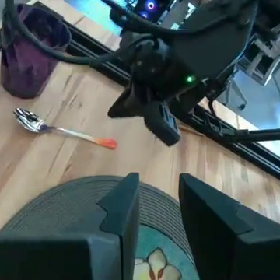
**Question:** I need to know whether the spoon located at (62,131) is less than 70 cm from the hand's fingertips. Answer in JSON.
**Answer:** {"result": true}

